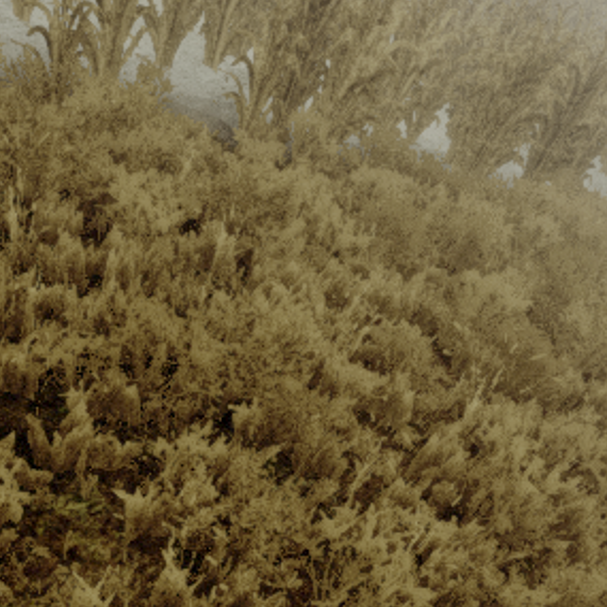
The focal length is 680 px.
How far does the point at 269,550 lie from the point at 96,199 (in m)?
3.13

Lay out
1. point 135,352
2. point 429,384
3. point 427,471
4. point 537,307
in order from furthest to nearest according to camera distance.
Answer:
point 537,307
point 429,384
point 427,471
point 135,352

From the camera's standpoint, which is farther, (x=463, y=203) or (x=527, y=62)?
(x=527, y=62)

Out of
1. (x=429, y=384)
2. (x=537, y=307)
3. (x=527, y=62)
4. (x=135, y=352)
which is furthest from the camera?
(x=527, y=62)

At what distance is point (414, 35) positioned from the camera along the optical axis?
894 centimetres

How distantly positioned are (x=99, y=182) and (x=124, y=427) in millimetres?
2217

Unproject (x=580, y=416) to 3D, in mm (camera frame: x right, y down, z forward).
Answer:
(2211, 925, 5374)

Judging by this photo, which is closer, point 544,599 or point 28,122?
point 544,599

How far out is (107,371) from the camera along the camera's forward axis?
3.64 metres

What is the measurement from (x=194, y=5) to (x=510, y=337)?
6.60 m

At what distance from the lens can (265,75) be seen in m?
6.96

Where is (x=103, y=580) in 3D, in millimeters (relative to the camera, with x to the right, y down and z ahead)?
(-855, 1190, 2799)

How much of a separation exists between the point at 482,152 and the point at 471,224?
2.72 meters

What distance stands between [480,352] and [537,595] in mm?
2056

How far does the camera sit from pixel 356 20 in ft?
23.6

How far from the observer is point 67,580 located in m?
2.67

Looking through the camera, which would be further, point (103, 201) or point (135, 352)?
point (103, 201)

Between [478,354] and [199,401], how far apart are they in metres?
2.43

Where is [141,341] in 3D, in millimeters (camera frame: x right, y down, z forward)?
(-867, 223, 3645)

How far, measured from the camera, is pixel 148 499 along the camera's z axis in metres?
3.14

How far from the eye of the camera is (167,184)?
511 centimetres

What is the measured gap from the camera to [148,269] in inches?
179

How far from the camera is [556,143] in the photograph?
942 centimetres
